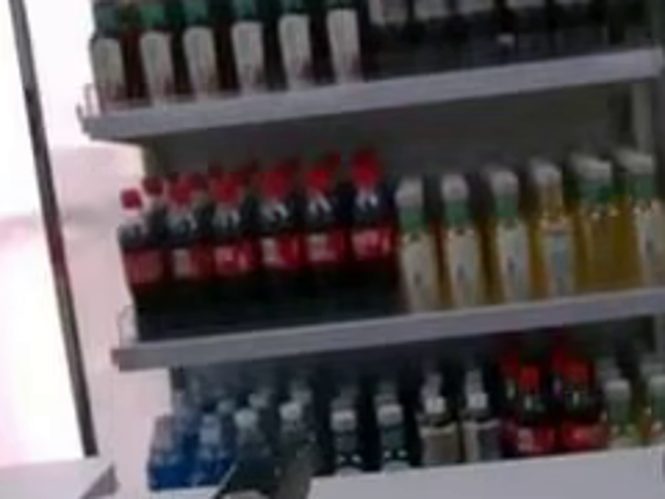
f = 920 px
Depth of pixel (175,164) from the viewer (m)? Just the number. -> 1.784
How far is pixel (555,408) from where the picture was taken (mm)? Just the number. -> 1431
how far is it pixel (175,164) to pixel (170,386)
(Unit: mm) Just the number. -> 428
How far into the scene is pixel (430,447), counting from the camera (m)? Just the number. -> 1.430
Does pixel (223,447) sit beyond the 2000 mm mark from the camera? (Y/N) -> N
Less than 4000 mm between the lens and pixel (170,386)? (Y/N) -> Y
